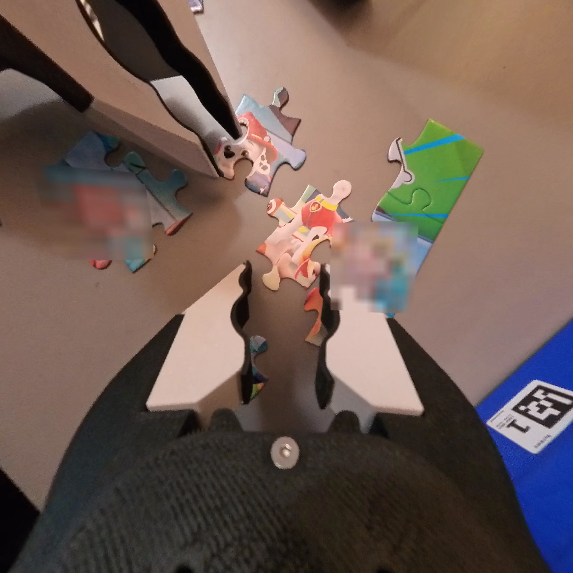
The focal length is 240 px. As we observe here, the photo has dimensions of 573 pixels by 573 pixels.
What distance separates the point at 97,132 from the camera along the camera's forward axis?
164 millimetres

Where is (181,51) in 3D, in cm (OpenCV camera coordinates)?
(-5.0, -11.1, 11.4)

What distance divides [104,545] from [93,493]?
0.040 ft

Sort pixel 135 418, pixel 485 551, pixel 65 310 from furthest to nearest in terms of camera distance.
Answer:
1. pixel 65 310
2. pixel 135 418
3. pixel 485 551

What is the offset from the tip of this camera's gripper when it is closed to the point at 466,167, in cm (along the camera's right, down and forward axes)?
(12.4, -6.7, 1.3)

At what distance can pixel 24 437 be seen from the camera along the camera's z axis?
15.9 cm

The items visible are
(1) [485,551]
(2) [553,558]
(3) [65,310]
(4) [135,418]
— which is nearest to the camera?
(1) [485,551]

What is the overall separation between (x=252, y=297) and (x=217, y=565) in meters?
0.132

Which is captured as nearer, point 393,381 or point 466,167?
point 393,381

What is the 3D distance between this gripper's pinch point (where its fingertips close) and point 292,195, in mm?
50

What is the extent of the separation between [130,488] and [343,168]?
184 millimetres

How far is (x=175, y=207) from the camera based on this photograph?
16.3 centimetres

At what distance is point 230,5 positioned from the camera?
0.167 metres

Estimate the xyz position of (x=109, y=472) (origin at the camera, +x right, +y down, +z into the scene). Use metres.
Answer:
(-0.037, 0.039, 0.050)

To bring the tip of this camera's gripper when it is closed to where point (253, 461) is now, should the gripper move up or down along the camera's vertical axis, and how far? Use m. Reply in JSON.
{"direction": "down", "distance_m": 0.050}

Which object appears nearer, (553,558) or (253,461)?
(253,461)

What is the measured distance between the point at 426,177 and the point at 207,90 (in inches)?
5.77

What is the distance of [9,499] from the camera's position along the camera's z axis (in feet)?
0.573

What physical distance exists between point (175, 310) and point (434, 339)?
6.95 inches

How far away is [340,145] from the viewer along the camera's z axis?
6.56 inches

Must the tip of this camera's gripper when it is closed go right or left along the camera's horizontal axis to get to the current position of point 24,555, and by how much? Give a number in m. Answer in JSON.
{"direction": "left", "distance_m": 0.044}

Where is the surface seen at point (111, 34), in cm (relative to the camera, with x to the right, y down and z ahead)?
(-8.9, -12.8, 12.2)

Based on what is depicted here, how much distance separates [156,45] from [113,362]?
0.592 feet

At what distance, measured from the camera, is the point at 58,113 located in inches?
6.46

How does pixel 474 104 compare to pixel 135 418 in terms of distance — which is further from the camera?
pixel 474 104

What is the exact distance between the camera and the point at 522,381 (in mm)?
151

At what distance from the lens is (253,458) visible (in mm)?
49
